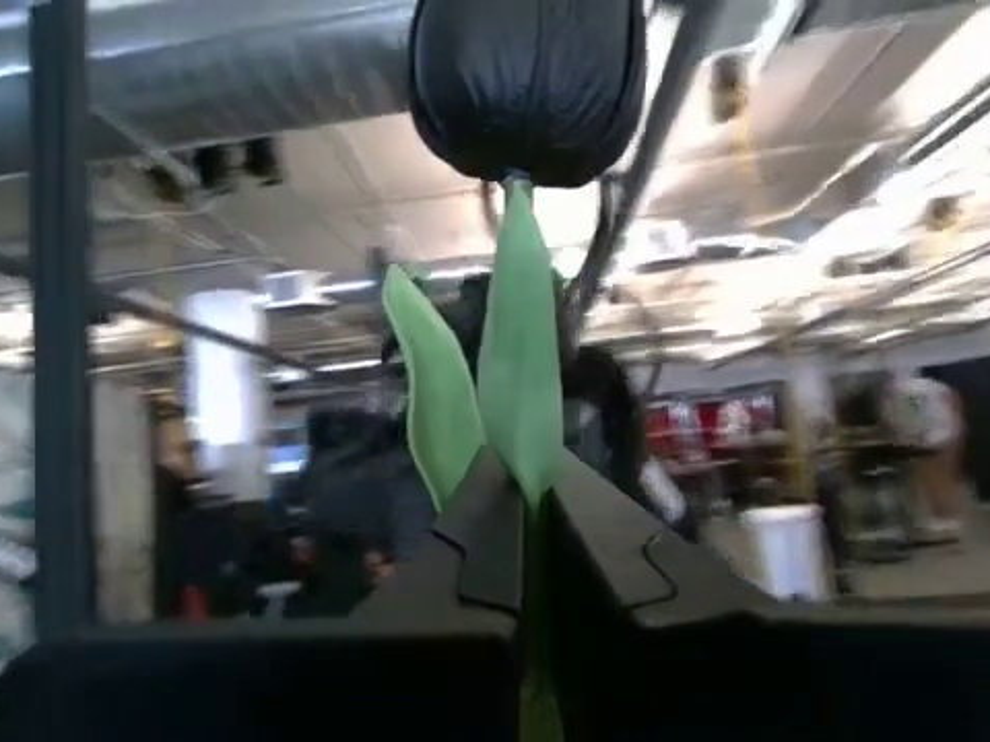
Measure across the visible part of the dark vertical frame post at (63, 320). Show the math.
True size ≈ 3.8 cm
Edges: (33, 320), (86, 320)
Size in pixels = 86 − 33 = 53 px
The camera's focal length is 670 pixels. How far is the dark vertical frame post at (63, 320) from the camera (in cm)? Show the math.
Distance = focal length × true size / size in pixels = 670 × 3.8 / 53 = 48.0 cm
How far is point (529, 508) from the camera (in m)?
0.085
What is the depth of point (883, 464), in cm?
476.7
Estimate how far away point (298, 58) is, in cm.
228.2
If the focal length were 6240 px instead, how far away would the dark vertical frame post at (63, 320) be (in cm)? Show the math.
Distance = focal length × true size / size in pixels = 6240 × 3.8 / 53 = 447.4 cm
